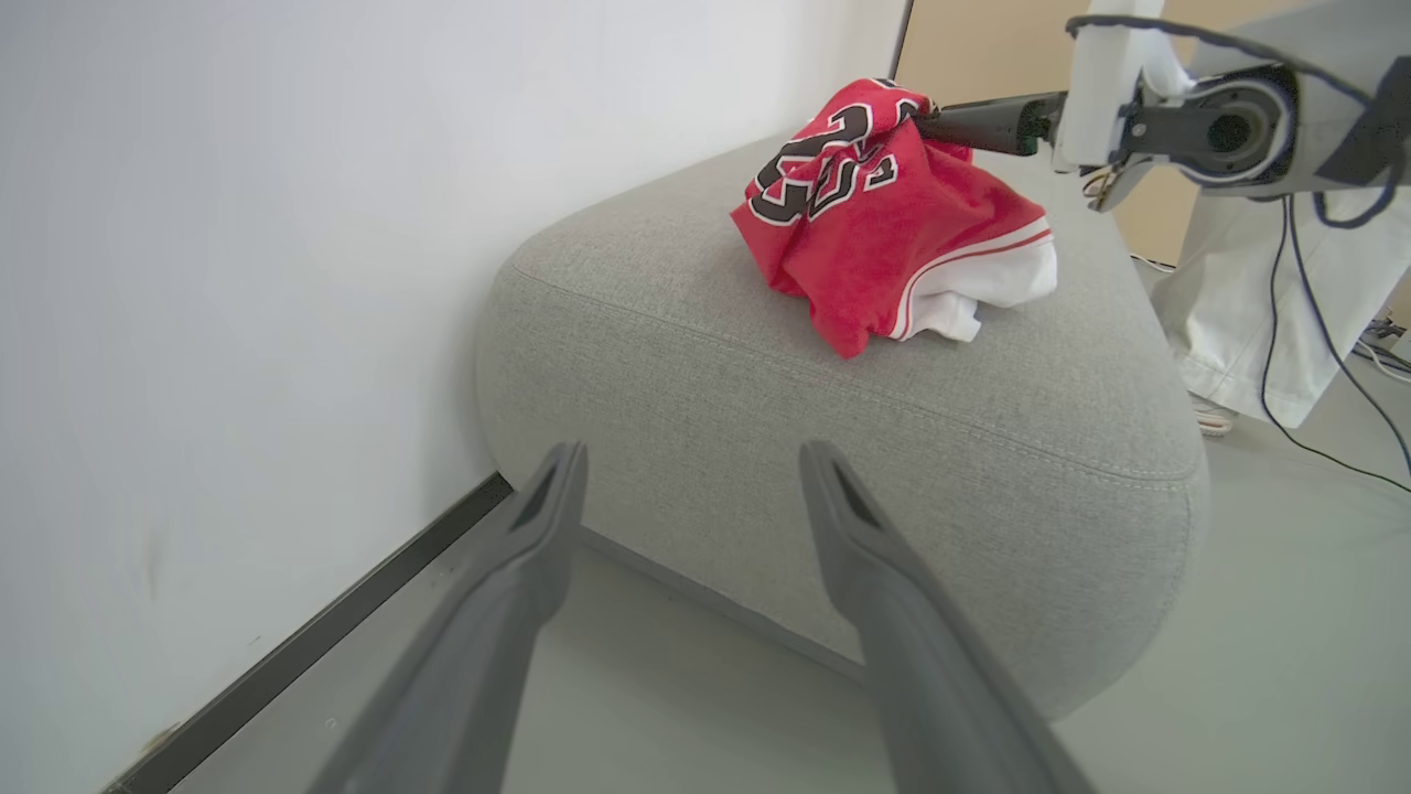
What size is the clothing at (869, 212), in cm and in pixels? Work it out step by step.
Real size: about 16.1 cm
Edge pixels: (793, 138), (973, 313)
Size in the image = sqrt((973 - 793)^2 + (313 - 138)^2) = 251 px
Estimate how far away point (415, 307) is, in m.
0.459
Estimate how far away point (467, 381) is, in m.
0.543
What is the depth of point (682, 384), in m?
0.378
